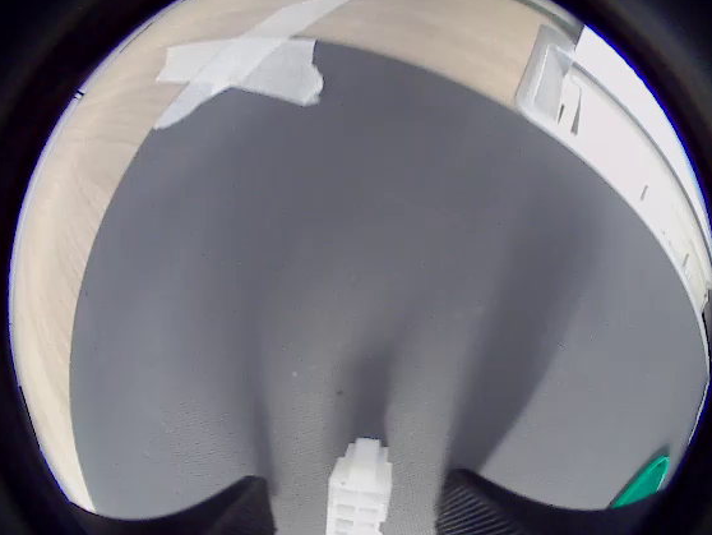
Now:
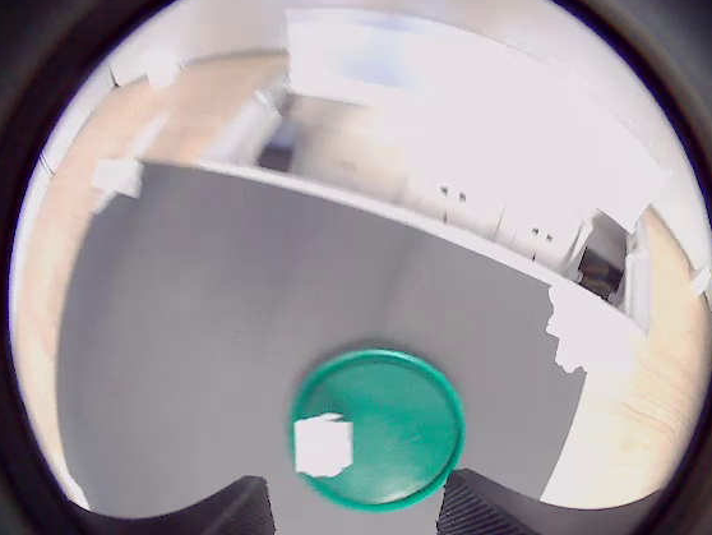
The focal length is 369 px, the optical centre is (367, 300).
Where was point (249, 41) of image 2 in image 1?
out of view
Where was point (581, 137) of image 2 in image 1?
out of view
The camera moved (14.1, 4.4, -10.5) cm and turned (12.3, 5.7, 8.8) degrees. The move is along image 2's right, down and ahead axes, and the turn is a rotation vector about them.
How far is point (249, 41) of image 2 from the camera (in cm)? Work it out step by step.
Same point in image 1: out of view, so can't triangulate
Depth by eye ≈ 19.5 cm
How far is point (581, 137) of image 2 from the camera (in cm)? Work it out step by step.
Same point in image 1: out of view, so can't triangulate
Depth by eye ≈ 16.8 cm
